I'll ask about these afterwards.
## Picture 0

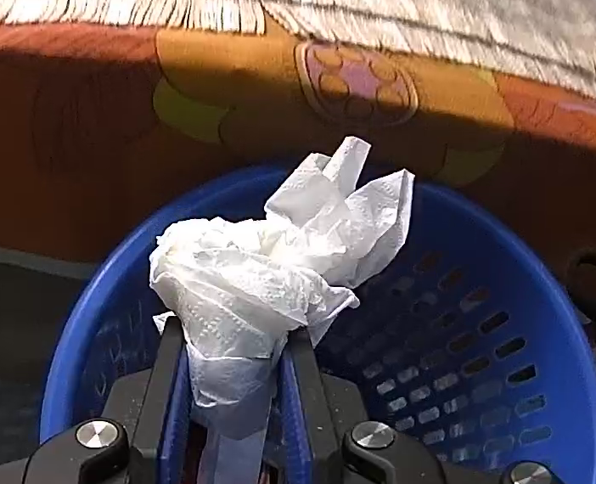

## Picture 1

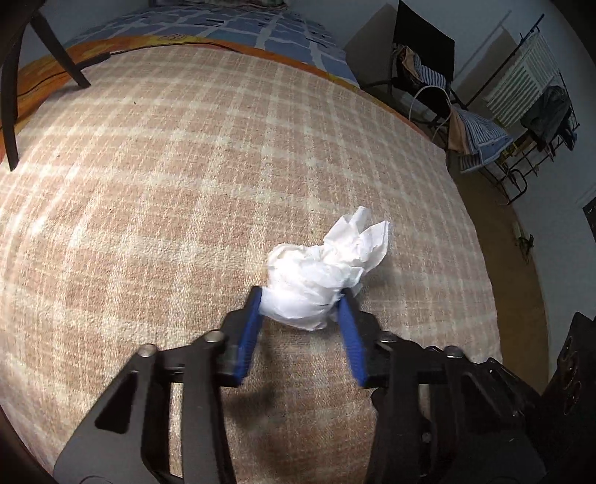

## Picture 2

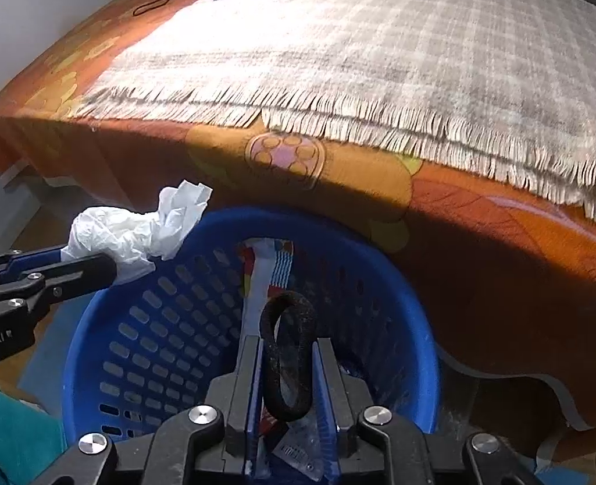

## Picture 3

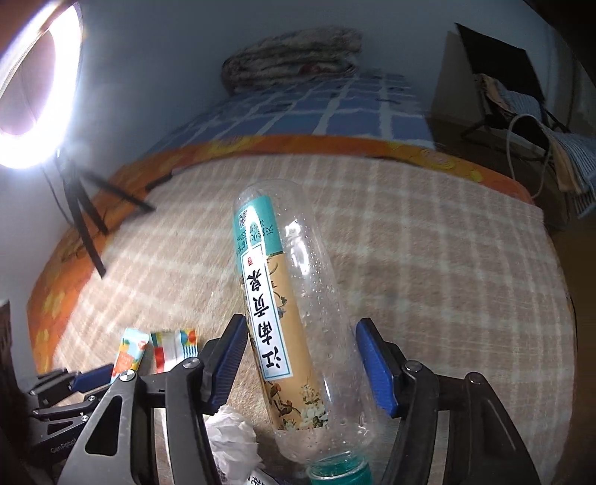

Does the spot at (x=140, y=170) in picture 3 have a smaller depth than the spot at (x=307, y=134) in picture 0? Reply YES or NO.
NO
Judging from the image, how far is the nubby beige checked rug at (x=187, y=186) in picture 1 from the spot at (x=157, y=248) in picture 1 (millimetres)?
48
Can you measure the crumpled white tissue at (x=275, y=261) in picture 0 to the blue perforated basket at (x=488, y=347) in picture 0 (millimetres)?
217
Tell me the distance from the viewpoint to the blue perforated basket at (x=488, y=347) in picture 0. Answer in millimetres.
295
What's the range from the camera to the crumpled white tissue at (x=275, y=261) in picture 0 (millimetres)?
122
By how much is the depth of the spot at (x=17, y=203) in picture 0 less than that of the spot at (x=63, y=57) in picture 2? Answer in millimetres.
262
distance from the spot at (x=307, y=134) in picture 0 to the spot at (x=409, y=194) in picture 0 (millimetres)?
78
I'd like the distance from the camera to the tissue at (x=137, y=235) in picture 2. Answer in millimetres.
175
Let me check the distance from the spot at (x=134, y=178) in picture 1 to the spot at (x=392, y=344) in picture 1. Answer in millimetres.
178
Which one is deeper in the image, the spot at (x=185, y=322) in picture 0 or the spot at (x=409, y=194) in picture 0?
spot at (x=409, y=194) in picture 0
